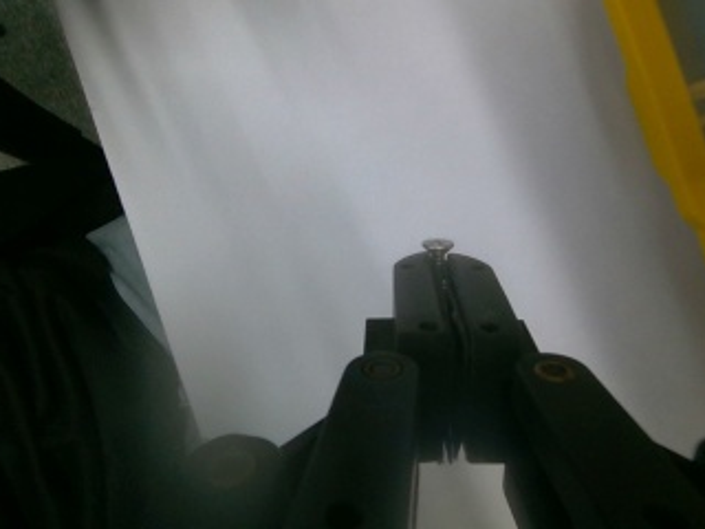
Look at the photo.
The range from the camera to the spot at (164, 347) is 38.6 centimetres.
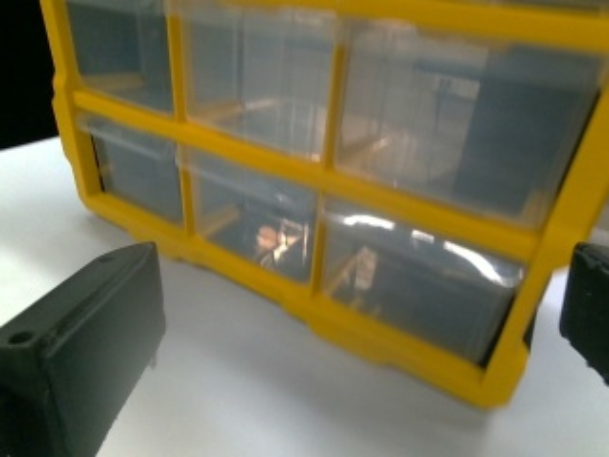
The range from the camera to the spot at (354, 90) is 21.6 centimetres.
